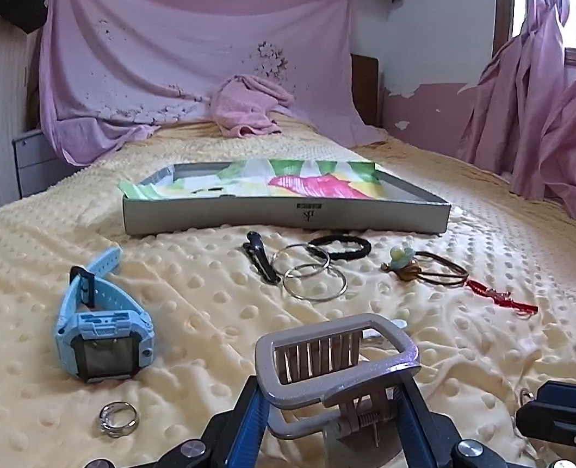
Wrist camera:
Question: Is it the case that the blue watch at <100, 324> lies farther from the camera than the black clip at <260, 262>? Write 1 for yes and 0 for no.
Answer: 0

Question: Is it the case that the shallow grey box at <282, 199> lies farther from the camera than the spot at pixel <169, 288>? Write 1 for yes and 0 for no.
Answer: 1

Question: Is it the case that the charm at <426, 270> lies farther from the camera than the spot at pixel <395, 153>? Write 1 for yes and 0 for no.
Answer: 0

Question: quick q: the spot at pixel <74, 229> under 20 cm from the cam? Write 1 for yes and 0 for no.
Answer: 0

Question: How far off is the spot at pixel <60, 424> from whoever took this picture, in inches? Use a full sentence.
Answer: The depth of the spot at pixel <60, 424> is 4 in.

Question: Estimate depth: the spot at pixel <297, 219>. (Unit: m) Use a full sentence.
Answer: The spot at pixel <297, 219> appears at a camera distance of 0.32 m.

